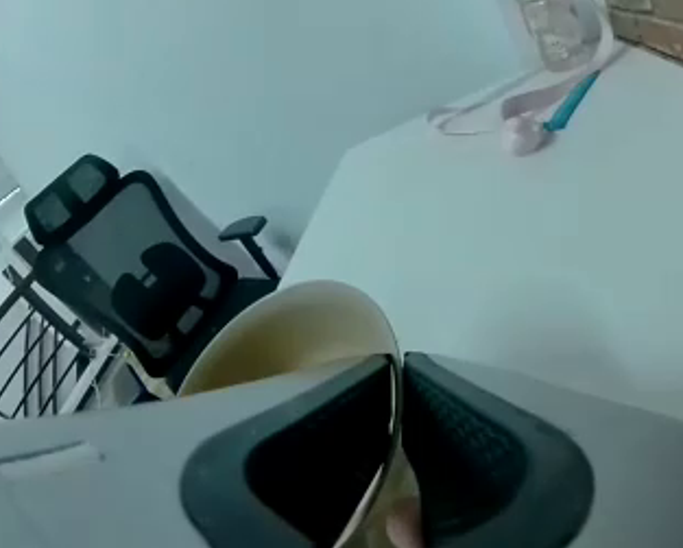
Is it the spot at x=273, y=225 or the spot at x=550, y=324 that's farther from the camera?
the spot at x=273, y=225
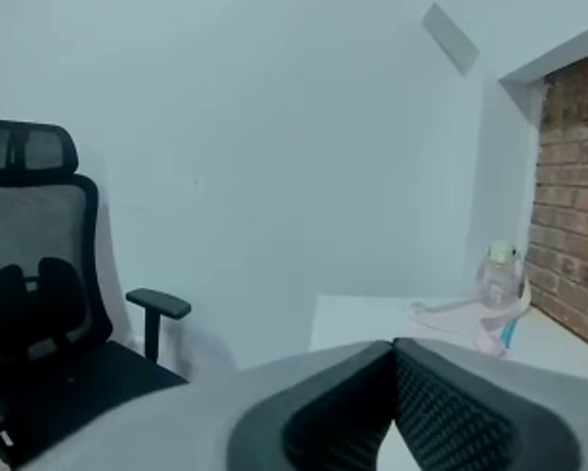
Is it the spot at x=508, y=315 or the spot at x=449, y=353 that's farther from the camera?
the spot at x=508, y=315
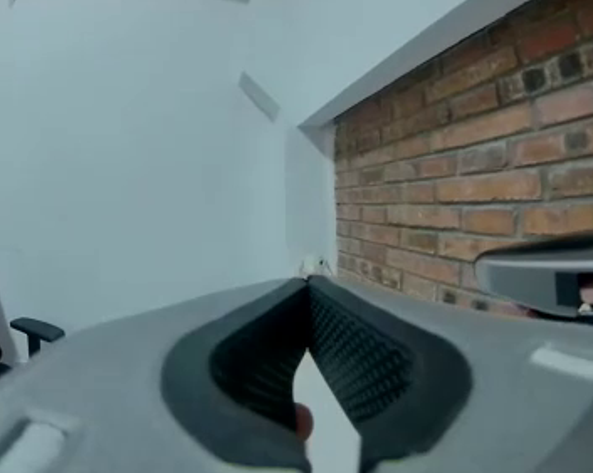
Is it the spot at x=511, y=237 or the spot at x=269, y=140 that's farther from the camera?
the spot at x=269, y=140
